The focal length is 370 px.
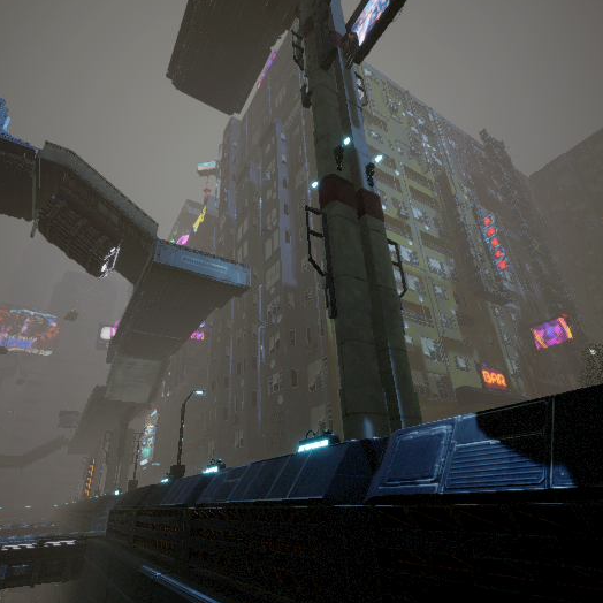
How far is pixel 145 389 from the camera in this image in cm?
3802

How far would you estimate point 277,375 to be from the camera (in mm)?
25539

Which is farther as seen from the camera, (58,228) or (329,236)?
(58,228)

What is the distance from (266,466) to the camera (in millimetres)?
6836

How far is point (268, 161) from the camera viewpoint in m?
36.2

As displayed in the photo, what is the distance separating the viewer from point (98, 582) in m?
13.5

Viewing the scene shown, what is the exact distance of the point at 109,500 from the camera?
22666mm

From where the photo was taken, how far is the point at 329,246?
34.0ft

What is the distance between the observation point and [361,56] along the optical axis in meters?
14.7

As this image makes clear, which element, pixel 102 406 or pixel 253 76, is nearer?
pixel 253 76

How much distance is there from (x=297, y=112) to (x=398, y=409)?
34.1 m

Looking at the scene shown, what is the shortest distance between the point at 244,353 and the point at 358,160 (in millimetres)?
21602

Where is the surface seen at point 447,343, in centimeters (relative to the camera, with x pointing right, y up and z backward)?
(1283, -383, -3292)

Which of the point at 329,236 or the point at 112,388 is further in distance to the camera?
the point at 112,388

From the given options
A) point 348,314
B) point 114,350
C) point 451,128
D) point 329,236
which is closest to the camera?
point 348,314

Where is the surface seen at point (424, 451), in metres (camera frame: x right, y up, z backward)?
(1.31, -1.63, -3.94)

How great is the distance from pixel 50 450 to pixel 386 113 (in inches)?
2903

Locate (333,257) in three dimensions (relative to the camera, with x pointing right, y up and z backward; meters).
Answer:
(0.84, 1.18, -10.16)

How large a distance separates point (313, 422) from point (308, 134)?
81.0 feet

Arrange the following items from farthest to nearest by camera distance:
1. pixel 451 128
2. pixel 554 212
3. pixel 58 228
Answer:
pixel 554 212 → pixel 451 128 → pixel 58 228

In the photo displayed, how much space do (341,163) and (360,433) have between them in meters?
8.31

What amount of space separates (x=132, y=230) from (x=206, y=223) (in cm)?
3646

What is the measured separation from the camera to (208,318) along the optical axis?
161 ft
